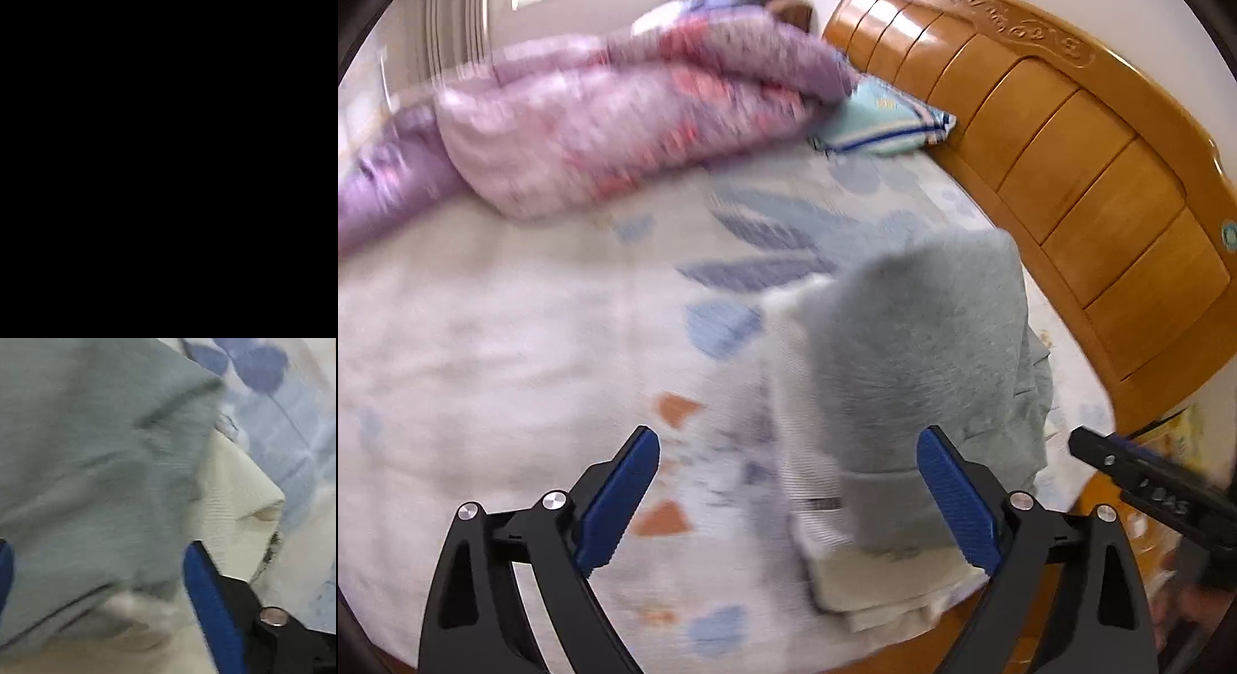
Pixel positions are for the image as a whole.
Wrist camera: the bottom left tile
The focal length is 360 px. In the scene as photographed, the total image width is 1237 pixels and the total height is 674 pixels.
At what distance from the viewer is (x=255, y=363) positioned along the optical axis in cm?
39.1

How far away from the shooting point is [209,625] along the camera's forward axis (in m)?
0.099

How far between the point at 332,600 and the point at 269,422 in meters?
0.198

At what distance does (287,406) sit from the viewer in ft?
1.231

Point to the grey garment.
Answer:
(9, 417)

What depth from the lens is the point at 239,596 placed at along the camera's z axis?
0.095 metres

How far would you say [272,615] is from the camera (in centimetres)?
8.4

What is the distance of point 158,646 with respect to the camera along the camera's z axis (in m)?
0.226

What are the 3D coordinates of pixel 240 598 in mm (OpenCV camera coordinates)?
(20, 25, 94)

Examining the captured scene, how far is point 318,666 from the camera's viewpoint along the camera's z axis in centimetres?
6.9

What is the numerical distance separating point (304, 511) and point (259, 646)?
0.959 ft

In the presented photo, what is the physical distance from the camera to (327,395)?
37.7 centimetres

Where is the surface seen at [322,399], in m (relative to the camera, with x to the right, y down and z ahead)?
(0.185, -0.115, 0.376)
